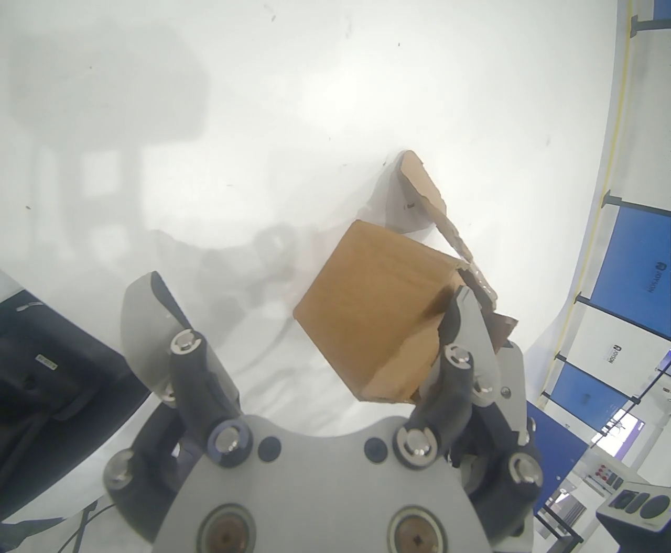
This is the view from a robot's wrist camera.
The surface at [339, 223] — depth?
Maybe 0.173 meters.
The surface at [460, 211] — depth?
Maybe 0.231 meters.
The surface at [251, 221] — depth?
Maybe 0.144 meters.
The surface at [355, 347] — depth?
Maybe 0.148 meters.
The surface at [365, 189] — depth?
Maybe 0.172 meters.
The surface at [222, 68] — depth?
Maybe 0.109 meters.
